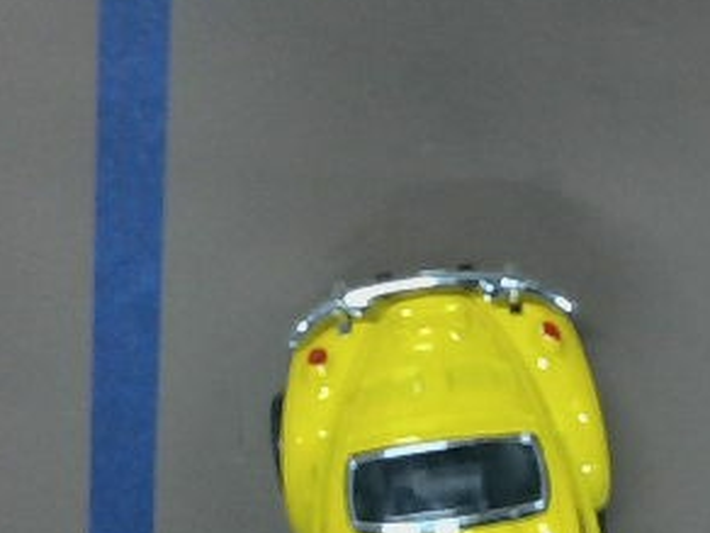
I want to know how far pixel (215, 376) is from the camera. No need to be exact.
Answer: around 7 in
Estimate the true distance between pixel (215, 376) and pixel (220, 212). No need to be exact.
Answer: around 1 in
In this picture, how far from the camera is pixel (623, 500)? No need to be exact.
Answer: around 7 in
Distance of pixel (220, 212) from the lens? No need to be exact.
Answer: around 7 in
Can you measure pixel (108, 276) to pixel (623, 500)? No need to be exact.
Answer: around 3 in
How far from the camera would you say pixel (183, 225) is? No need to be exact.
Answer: around 7 in
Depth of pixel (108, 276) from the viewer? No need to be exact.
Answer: around 7 in
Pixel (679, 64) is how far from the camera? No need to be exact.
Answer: around 6 in
